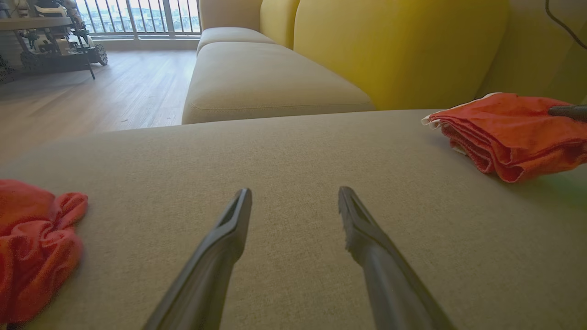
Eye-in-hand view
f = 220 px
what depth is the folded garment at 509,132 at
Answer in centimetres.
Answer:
Around 26.8 cm.
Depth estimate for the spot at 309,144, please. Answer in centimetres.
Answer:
Estimated at 32.5 cm.
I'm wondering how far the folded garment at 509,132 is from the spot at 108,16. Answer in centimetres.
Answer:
They're about 435.4 cm apart.
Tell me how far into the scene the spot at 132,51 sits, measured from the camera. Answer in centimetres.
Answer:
It's roughly 294.2 cm from the lens.
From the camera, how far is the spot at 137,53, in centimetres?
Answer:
That's 277.9 cm.
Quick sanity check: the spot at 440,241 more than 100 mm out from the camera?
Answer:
Yes
